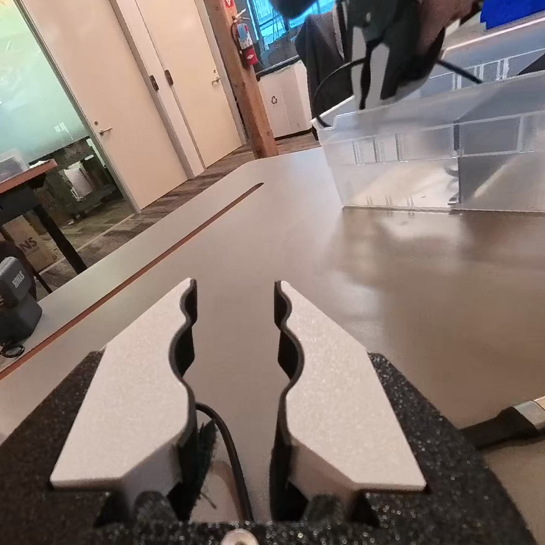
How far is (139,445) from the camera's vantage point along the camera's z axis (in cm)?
6.1

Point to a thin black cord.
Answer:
(227,442)

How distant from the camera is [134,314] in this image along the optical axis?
1.209ft

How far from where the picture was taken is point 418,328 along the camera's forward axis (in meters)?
0.23

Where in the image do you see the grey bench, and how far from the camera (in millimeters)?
(444, 307), 242 millimeters

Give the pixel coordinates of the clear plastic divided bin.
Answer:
(487, 141)

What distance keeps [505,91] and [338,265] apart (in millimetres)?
161

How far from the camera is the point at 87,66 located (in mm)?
3630

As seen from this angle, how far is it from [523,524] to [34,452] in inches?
3.53

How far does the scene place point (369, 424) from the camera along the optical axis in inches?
2.85

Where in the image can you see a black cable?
(539,411)

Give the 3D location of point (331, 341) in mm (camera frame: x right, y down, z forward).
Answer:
(16, 22, 98)

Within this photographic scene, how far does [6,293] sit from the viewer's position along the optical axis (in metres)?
0.38

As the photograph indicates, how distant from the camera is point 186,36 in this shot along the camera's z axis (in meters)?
4.52

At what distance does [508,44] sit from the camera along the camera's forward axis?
428mm

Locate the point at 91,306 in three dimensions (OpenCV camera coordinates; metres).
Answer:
(-0.245, 0.050, 0.427)
